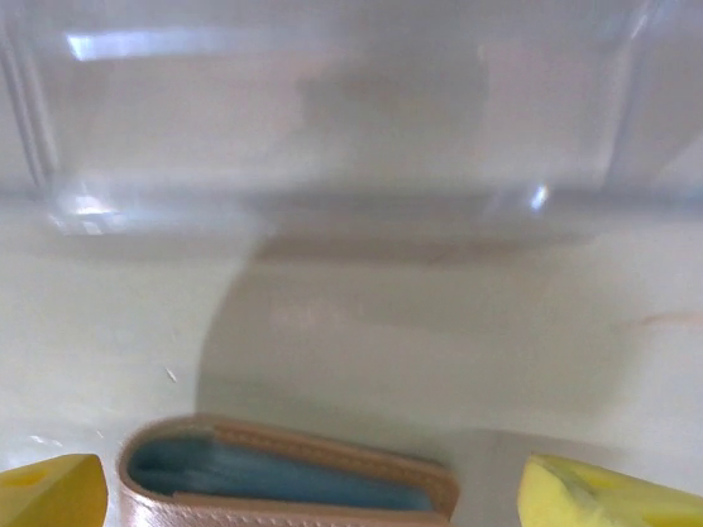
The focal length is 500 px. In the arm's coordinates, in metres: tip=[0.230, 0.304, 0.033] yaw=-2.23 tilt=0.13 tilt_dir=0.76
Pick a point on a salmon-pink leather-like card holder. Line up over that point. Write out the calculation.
Salmon-pink leather-like card holder: pixel (245, 514)
Where the gripper would land: (324, 413)
Error right in the image: about -0.012 m
Error up in the image: about -0.007 m
Image right, in the arm's axes = (cos(yaw), sin(yaw)) = (cos(-2.23), sin(-2.23)) = (-0.612, -0.790)
Image up, in the arm's axes = (-sin(yaw), cos(yaw)) = (0.790, -0.612)
Move = error right * image right + error up * image up = -0.012 * (-0.612, -0.790) + (-0.007) * (0.790, -0.612) = (0.002, 0.014) m
New position = tip + move = (0.230, 0.304) + (0.002, 0.014) = (0.232, 0.318) m
Length of the move = sqrt(0.002^2 + 0.014^2) = 0.014 m
Lined up before the move (within 0.02 m)? 0.014 < 0.02, so yes
